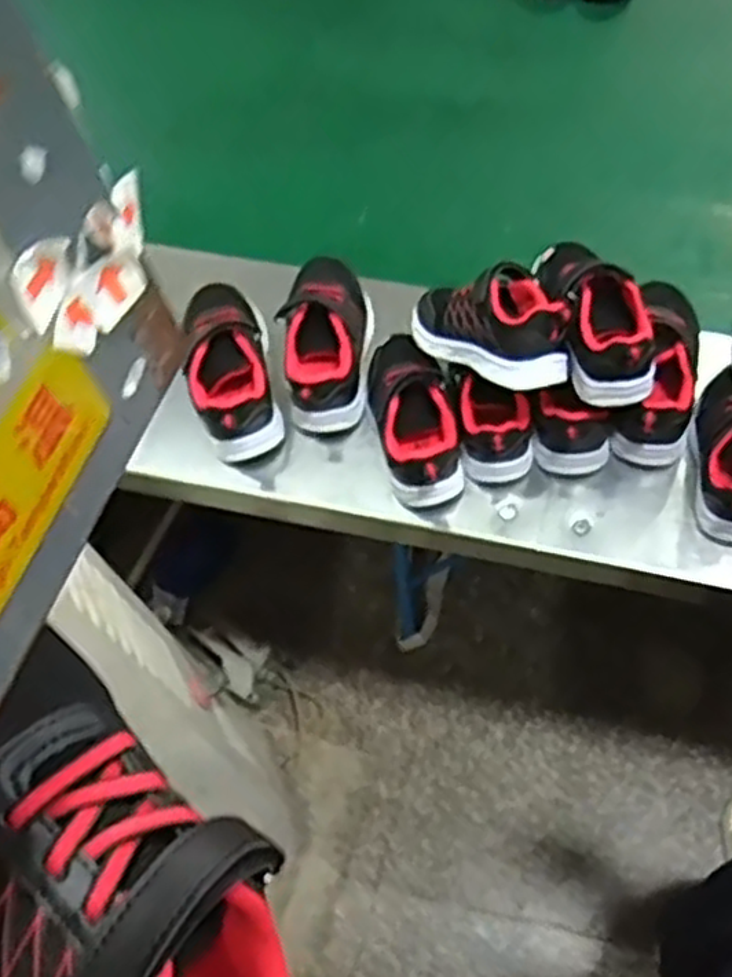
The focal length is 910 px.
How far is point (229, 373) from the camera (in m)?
0.730
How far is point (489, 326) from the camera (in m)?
0.662
